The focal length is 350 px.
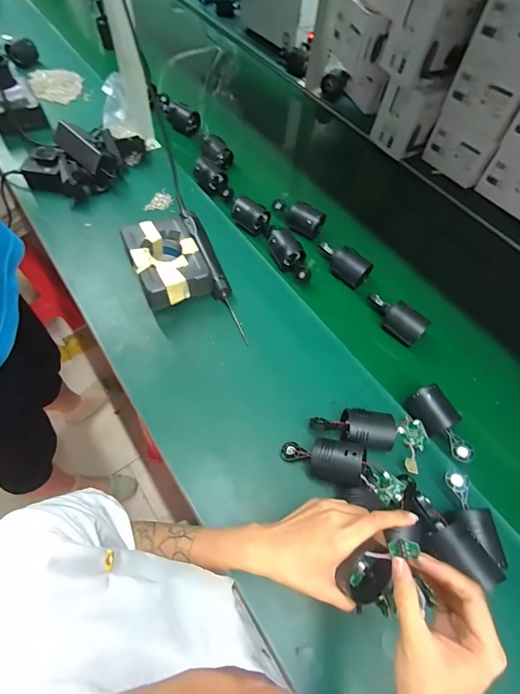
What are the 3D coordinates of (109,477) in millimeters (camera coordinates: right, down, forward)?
(-500, 432, 1156)

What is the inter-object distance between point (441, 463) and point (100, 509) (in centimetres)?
46.3

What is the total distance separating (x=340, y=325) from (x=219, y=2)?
1521mm

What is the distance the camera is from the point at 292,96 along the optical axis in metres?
1.206

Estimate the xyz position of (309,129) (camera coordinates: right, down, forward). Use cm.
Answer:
(17.1, -75.4, 120.4)

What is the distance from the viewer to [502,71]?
0.707m

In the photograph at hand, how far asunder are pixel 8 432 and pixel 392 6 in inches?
49.66

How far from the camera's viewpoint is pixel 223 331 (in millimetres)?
602

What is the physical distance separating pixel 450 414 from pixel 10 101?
3.776 ft

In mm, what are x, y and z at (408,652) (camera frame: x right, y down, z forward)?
(113, 233, 266)

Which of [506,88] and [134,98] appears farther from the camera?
[134,98]

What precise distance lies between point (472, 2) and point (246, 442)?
3.159 feet

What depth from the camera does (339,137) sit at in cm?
115.0

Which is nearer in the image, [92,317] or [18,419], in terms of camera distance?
[92,317]

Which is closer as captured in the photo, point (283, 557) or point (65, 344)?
point (283, 557)

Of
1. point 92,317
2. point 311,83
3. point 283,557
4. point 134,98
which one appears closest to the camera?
point 283,557

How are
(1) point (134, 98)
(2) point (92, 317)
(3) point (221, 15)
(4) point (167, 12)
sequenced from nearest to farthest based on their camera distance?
(2) point (92, 317) < (1) point (134, 98) < (3) point (221, 15) < (4) point (167, 12)

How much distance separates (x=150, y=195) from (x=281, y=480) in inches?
25.38

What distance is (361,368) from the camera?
1.942 ft

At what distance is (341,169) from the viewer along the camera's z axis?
1.220 meters

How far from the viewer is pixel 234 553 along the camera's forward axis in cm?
34.5

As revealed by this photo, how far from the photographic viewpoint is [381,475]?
48.8 cm

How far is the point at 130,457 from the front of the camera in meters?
1.202
